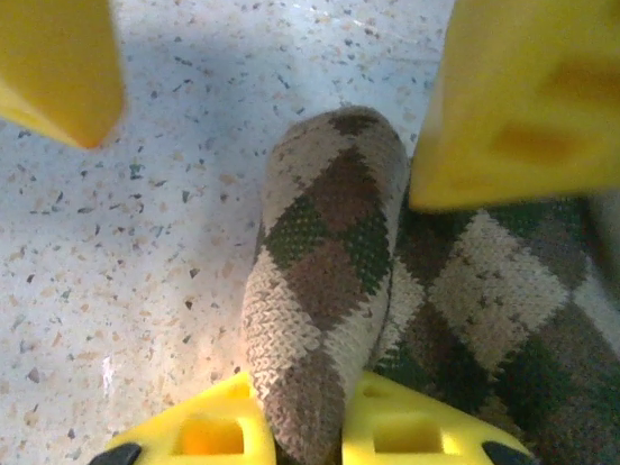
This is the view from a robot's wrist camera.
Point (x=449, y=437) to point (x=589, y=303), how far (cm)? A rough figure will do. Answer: The distance is about 5 centimetres.
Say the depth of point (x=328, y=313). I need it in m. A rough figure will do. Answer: Estimated at 0.07 metres.
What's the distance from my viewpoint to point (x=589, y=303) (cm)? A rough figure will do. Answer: 9 centimetres or so.
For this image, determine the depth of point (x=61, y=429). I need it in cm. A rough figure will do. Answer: Somewhere near 10 centimetres.
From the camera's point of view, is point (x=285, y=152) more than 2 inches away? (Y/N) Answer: Y
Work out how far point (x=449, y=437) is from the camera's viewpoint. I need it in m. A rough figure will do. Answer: Approximately 0.07 metres.
